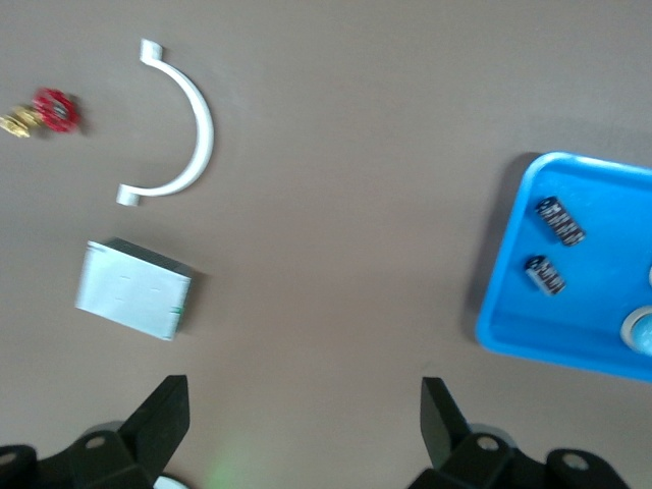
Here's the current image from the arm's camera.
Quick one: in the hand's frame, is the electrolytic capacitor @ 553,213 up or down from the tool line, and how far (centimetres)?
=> Up by 7.7 centimetres
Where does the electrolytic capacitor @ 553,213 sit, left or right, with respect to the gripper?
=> Right
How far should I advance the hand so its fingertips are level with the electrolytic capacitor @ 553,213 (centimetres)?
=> Approximately 31.4 centimetres
